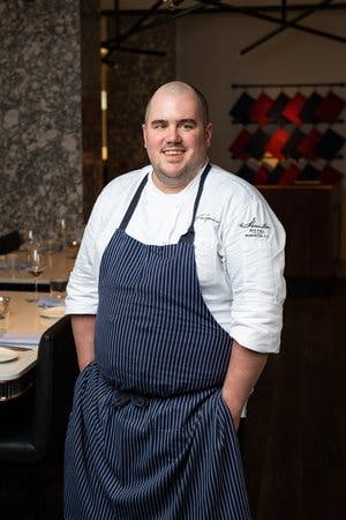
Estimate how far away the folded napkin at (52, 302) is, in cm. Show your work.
Endpoints: (37, 302), (64, 300)
Real size: about 12.6 cm
Apparent size = sqrt((64 - 37)^2 + (302 - 300)^2) = 27 px
Focal length: about 820 px
Depth = focal length * real size / apparent size = 820 * 12.6 / 27 = 382.7 cm
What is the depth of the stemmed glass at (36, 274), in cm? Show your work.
Endpoints: (38, 250), (29, 301)
Real size: about 26.3 cm
Apparent size = sqrt((38 - 29)^2 + (301 - 250)^2) = 52 px
Depth = focal length * real size / apparent size = 820 * 26.3 / 52 = 414.7 cm
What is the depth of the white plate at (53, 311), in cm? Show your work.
Endpoints: (39, 314), (65, 311)
Real size: about 11.5 cm
Apparent size = sqrt((65 - 39)^2 + (314 - 311)^2) = 26 px
Depth = focal length * real size / apparent size = 820 * 11.5 / 26 = 362.7 cm
